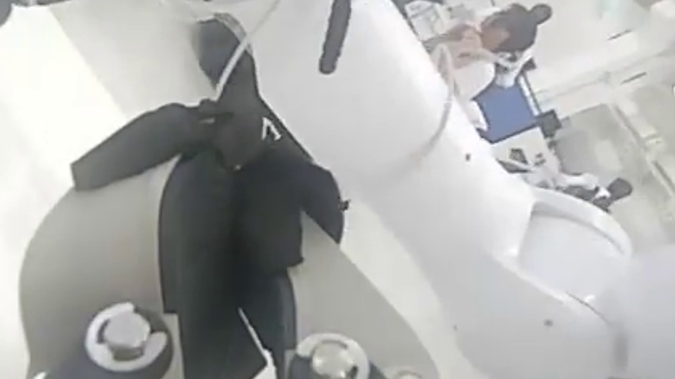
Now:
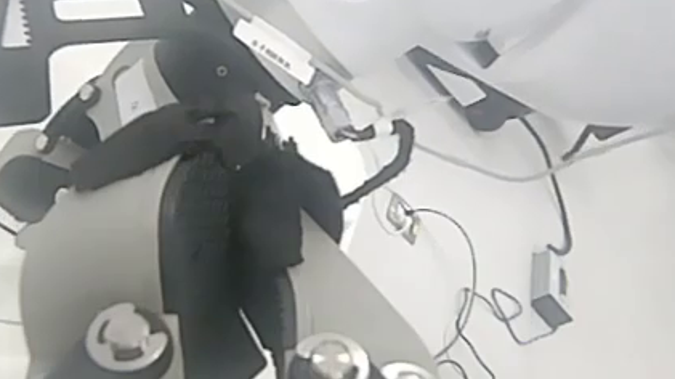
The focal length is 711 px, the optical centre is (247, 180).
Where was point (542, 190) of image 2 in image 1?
hidden
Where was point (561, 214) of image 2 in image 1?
hidden
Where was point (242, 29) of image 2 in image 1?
moved
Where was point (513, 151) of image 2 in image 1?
hidden
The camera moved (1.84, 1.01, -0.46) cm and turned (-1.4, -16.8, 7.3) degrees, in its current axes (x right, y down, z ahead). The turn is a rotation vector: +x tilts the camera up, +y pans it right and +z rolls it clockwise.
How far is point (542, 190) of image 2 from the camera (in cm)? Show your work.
In image 1: hidden, so can't triangulate
Estimated depth ≈ 288.0 cm
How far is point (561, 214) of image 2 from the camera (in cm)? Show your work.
In image 1: hidden, so can't triangulate
Estimated depth ≈ 287.6 cm
